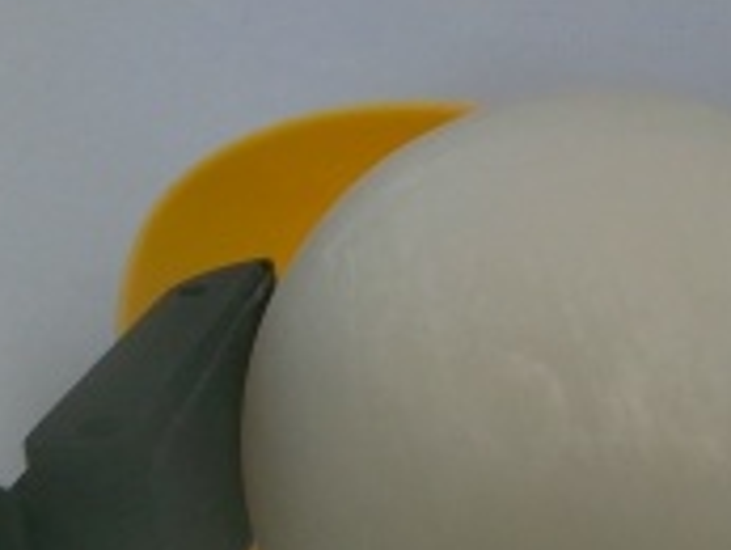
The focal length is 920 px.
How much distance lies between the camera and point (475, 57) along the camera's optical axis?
0.623 feet

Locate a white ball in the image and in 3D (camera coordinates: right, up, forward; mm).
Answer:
[606,433], at (18, -12, 68)

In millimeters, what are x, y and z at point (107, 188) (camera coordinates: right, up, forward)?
(-53, 18, 204)

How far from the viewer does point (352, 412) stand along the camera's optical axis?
0.248 feet

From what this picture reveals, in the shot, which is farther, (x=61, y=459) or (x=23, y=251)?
(x=23, y=251)

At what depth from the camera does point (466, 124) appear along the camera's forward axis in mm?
86

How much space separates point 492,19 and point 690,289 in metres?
0.133

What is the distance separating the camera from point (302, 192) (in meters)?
0.134

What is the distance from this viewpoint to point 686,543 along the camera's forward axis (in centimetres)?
6.6

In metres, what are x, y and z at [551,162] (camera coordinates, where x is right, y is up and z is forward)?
(0.016, 0.010, 0.078)

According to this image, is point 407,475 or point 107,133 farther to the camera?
point 107,133

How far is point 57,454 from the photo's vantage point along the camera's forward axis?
0.230 feet

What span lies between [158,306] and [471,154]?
0.110 ft

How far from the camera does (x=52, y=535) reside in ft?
0.234

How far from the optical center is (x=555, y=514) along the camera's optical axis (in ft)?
0.225

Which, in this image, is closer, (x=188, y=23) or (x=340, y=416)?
(x=340, y=416)

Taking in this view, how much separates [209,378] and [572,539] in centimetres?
3.3

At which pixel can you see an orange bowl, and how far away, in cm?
[247, 209], 13.5 cm
